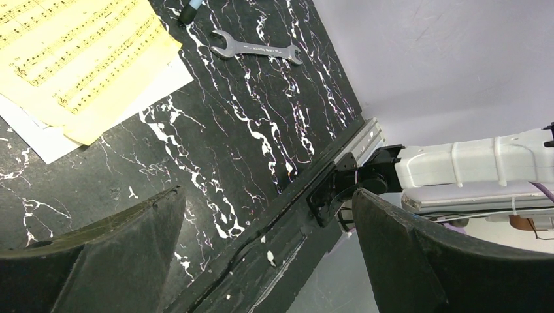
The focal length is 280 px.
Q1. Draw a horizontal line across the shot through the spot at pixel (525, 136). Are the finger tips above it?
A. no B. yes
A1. A

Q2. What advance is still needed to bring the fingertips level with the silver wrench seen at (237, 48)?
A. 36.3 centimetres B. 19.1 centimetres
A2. A

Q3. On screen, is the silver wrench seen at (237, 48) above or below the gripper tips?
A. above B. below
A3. A

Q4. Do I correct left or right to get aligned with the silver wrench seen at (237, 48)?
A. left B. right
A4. A

